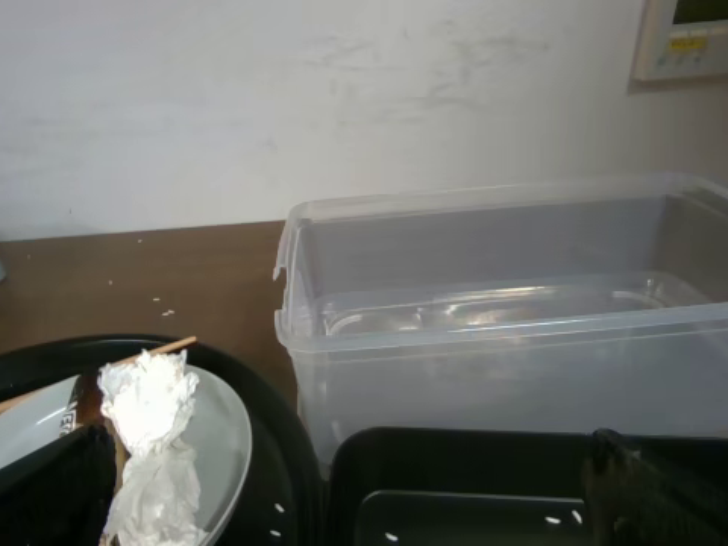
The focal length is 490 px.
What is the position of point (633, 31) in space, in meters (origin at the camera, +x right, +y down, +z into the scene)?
(0.289, -0.260, 0.534)

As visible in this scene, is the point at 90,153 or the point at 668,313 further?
the point at 90,153

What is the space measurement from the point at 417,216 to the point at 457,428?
0.568 ft

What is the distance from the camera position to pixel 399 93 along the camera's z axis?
0.557 meters

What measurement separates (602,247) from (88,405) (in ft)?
1.374

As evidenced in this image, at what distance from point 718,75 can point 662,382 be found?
464mm

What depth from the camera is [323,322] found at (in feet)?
1.363

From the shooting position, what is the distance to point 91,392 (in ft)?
1.097

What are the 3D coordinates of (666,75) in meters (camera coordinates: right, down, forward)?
(0.335, -0.219, 0.552)

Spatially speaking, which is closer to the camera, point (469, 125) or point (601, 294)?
point (601, 294)

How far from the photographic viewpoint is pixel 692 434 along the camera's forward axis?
308 mm

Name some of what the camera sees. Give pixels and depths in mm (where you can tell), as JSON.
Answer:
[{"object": "clear tub", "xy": [546, 334]}, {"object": "plate", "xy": [223, 440], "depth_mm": 307}, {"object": "crumpled tissue", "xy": [155, 433]}]

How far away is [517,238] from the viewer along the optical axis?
0.415 m

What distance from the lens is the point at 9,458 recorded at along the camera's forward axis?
0.302 meters

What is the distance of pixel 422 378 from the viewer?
0.261 metres

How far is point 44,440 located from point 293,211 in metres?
0.230

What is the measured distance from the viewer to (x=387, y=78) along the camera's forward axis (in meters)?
0.548
